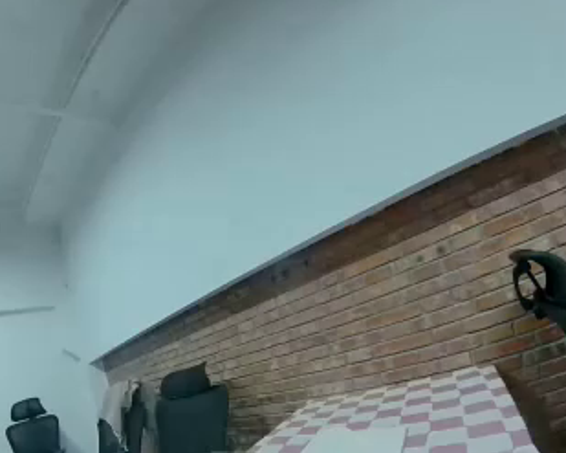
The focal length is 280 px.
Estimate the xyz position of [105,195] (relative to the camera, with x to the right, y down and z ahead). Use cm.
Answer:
(-145.1, -33.6, 208.6)

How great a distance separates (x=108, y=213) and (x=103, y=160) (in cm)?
51.7

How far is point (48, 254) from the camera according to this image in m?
2.502

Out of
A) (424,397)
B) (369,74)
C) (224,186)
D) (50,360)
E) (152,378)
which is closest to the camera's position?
(424,397)

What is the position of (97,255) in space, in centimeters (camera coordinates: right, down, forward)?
(-159.8, 17.8, 209.6)

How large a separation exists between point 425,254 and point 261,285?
0.762 m

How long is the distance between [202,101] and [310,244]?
1.016 meters

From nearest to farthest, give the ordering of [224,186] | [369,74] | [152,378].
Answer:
[369,74]
[224,186]
[152,378]

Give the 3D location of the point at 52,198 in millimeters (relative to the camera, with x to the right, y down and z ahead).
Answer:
(-2337, -441, 2360)

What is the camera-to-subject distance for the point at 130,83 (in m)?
1.854

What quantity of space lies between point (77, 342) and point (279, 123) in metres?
2.832

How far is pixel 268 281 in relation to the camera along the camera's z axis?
1.359 meters

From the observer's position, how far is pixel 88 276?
2.175m

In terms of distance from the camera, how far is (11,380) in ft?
4.975

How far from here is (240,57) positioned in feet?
4.751

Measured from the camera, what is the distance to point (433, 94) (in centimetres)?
97.8

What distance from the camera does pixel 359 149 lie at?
1088mm

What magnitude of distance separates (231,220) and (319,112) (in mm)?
618

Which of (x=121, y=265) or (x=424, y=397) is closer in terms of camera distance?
(x=424, y=397)

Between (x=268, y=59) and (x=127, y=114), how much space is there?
130.2cm

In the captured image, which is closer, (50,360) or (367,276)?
(367,276)

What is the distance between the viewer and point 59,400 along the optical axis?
1.753 metres

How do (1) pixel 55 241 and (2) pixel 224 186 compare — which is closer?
(2) pixel 224 186
